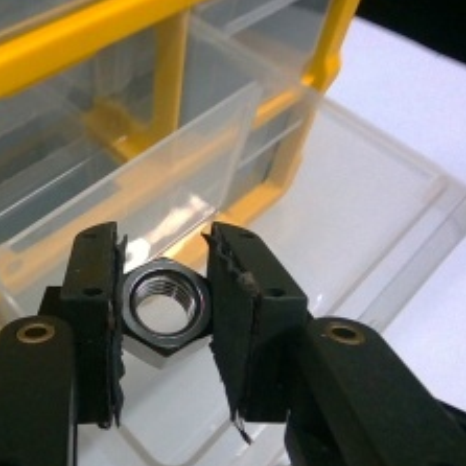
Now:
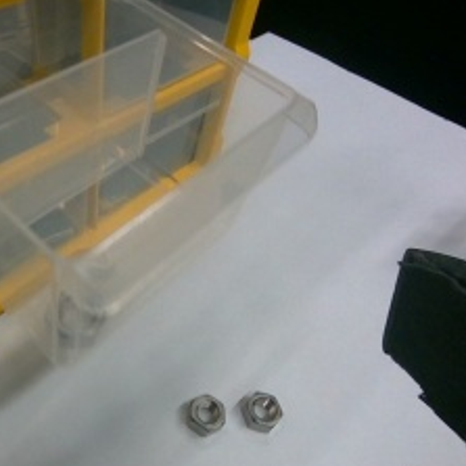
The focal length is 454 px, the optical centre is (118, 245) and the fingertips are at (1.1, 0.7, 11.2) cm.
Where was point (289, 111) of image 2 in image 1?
[437, 200]
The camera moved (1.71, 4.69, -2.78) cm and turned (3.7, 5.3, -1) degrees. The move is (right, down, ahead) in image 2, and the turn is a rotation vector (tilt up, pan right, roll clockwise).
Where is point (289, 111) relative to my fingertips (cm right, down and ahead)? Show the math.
Match in image 1: (437, 200)
Lens distortion: small
With the camera's turn undone = (437, 200) rotated by (-3.7, -5.3, 1) degrees = (377, 236)
Disparity in y = 236 - 111 = 125 px
Pixels from centre = 236 - 245 = -9 px
Depth = (focal length * move down - pixels from centre * move ahead) / disparity = (454 * 4.69 - (-9) * (-2.78)) / 125 = (2129.26 - 25.02) / 125 = 2104.24 / 125 = 16.8 cm
Right of the camera = (x - centre x) * depth / focal length = (289 - 118) * 16.8 / 454 = 6.3 cm
Down from the camera = (y - centre y) * depth / focal length = (111 - 245) * 16.8 / 454 = -5.0 cm
Offset = (right, down, depth) - fingertips = (6.3, -5.0, 16.8) - (1.1, 0.7, 11.2) = (5.2, -5.7, 5.6) cm
Between the fingers? no
